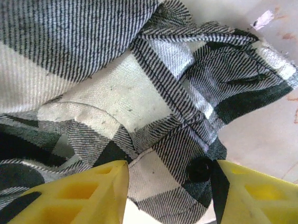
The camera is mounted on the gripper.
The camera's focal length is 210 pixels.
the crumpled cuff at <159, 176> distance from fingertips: 0.006 m
